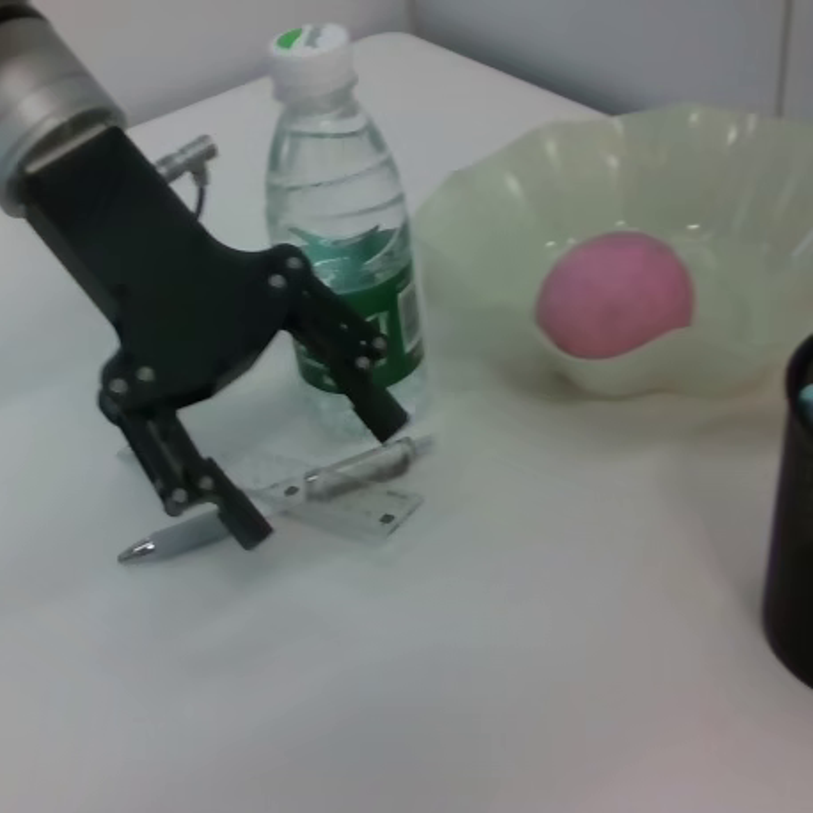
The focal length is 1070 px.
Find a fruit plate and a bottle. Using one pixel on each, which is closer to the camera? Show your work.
Fruit plate: at (742, 149), depth: about 54.3 cm
Bottle: at (343, 229), depth: about 44.1 cm
Comparison: 44.1 < 54.3
Closer: bottle
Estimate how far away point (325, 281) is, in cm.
45.2
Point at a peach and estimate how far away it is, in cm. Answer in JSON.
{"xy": [615, 295], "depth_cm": 46.4}
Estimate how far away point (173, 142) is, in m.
0.821
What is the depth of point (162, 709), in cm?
40.5
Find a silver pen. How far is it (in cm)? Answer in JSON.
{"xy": [165, 542], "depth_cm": 46.6}
